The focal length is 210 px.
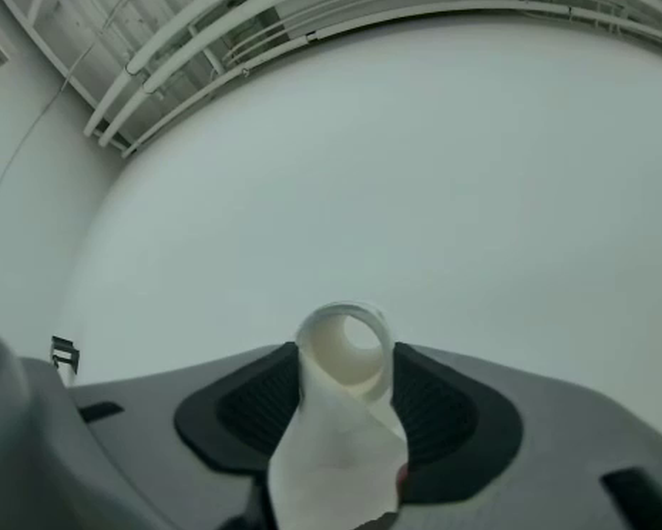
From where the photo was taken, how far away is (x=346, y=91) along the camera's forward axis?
1.551 feet

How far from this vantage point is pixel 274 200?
38.3 centimetres

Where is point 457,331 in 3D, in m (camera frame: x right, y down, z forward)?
(0.132, 0.073, 0.203)

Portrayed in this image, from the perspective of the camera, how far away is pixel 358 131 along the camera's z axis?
382mm

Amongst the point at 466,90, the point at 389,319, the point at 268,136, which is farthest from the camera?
the point at 268,136

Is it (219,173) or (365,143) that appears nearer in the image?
(365,143)

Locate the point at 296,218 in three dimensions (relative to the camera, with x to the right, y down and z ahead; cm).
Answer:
(-5.6, -7.5, 34.3)

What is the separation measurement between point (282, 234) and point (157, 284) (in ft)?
1.151

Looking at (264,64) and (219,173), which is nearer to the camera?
(219,173)

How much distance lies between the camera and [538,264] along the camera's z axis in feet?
0.618

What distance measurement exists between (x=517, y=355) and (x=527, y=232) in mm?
147

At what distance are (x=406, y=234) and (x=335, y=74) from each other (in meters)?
0.661

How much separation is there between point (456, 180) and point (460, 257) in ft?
0.402

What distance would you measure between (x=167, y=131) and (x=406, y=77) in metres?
1.617

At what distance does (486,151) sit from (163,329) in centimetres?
66.2

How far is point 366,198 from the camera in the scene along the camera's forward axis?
12.15 inches

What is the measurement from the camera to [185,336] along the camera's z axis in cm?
33.3

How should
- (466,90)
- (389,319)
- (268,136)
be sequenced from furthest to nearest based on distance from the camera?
1. (268,136)
2. (466,90)
3. (389,319)

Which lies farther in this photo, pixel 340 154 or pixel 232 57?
pixel 232 57

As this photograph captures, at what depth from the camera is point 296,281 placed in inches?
11.64

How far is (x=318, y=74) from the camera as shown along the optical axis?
599 millimetres

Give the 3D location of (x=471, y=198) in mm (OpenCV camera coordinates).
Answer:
(191, -87, 247)

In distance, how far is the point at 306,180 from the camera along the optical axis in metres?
0.372
